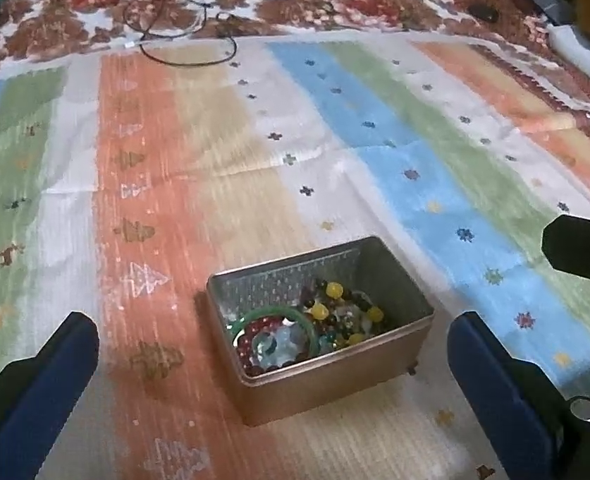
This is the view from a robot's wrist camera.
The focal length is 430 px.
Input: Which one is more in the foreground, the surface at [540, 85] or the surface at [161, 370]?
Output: Between the surface at [161, 370] and the surface at [540, 85], the nearer to the camera turns out to be the surface at [161, 370].
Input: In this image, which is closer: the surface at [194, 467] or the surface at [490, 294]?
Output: In this photo, of the surface at [194, 467] and the surface at [490, 294], the one closer to the camera is the surface at [194, 467].
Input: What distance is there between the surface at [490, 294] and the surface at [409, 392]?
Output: Measured point to point, the surface at [490, 294] and the surface at [409, 392] are 5.5 inches apart.
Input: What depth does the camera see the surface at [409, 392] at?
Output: The camera is separated from the surface at [409, 392] by 12.1 inches.
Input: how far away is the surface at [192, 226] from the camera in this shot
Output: The distance from the camera to the surface at [192, 226] comes out to 16.5 inches.
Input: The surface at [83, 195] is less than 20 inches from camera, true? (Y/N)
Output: Y.
